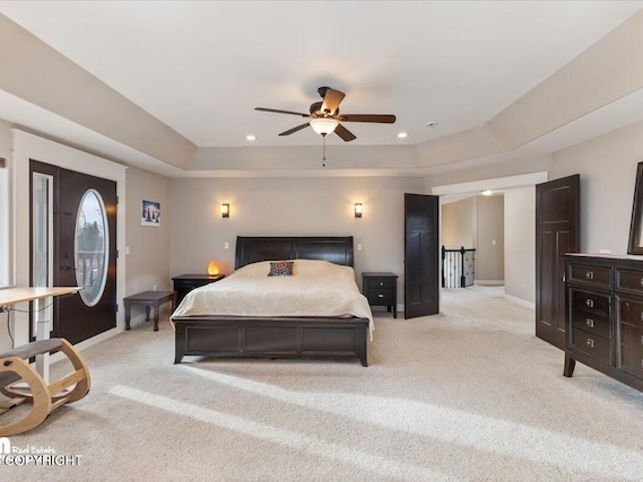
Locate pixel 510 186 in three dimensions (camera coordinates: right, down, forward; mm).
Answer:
(2915, -837, 5098)

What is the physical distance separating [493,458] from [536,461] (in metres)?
0.26

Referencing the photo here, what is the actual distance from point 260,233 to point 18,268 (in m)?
3.54

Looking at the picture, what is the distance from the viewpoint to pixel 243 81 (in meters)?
3.27

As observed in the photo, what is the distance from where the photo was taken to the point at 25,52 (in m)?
2.53

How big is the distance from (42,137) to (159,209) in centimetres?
249

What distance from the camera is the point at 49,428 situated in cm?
246

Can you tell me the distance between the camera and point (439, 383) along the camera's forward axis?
3.23m

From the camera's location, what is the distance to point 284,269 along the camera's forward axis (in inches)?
211

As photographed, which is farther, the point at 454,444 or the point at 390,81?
the point at 390,81

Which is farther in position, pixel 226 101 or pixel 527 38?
pixel 226 101

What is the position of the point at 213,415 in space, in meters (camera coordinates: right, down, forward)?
(-0.88, 1.42, 2.65)

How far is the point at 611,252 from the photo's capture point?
3.64m

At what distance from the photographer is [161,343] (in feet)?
14.5

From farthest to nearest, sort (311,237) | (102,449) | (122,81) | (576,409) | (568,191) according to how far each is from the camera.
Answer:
(311,237)
(568,191)
(122,81)
(576,409)
(102,449)

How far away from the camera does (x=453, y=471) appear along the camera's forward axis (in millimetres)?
2029

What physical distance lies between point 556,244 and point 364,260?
299cm

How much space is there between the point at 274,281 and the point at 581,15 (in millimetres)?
4001

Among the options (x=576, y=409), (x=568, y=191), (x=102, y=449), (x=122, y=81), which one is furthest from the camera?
(x=568, y=191)

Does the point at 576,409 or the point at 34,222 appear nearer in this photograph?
the point at 576,409

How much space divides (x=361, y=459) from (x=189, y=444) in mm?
1193

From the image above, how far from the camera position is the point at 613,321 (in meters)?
2.87

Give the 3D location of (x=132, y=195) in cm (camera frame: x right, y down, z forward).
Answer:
(-303, -72, 527)
